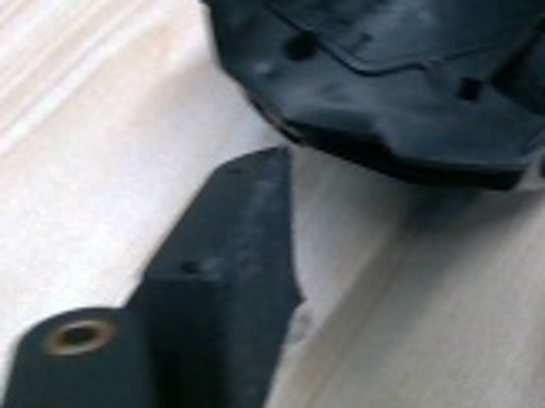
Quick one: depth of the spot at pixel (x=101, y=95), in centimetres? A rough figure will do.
Approx. 15 centimetres
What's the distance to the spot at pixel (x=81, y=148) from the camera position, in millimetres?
Approx. 144 millimetres
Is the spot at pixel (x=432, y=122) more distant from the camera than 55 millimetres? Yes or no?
Yes
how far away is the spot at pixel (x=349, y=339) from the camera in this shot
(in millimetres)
Approx. 115 millimetres
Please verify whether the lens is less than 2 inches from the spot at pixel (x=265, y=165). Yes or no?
No
